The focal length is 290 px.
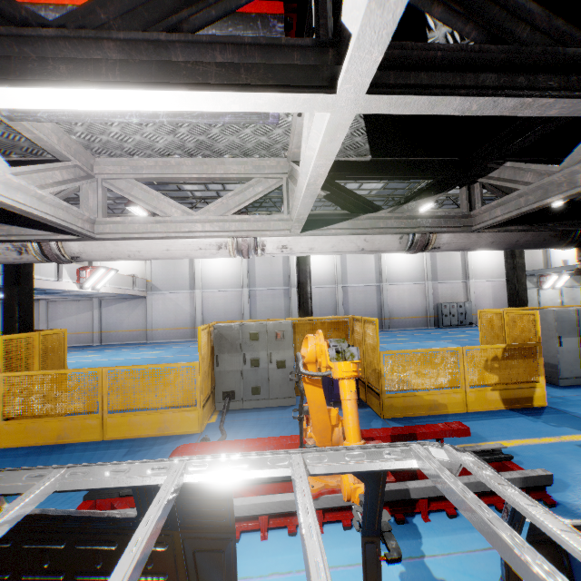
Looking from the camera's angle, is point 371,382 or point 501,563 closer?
point 501,563

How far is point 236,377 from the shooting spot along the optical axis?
7.54m

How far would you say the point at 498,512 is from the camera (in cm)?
358

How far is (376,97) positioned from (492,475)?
71.0 inches

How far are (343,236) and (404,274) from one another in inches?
963

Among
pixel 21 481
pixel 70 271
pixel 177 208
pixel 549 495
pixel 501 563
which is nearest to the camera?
pixel 21 481

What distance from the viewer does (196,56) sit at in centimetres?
101

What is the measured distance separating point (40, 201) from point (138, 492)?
216cm

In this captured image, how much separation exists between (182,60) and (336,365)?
2.49 m

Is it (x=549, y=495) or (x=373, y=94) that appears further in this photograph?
(x=549, y=495)

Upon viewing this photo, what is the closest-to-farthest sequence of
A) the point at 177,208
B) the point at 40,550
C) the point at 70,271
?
the point at 40,550 < the point at 177,208 < the point at 70,271

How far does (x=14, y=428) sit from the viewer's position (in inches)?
233

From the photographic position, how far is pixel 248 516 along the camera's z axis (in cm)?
337

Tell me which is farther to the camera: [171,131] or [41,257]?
[41,257]

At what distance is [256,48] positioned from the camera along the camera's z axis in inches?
39.6

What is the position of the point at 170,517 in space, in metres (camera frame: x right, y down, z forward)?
(-0.71, 1.33, 1.70)

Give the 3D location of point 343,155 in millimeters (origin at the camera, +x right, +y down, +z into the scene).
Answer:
(558, -1416, 3051)

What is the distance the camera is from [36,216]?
215cm

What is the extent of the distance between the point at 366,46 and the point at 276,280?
23978mm

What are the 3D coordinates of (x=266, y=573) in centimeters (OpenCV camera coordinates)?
(-24, 282, 290)

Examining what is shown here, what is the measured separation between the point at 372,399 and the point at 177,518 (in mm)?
6194

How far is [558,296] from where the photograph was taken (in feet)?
81.2

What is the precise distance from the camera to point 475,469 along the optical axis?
1405 mm
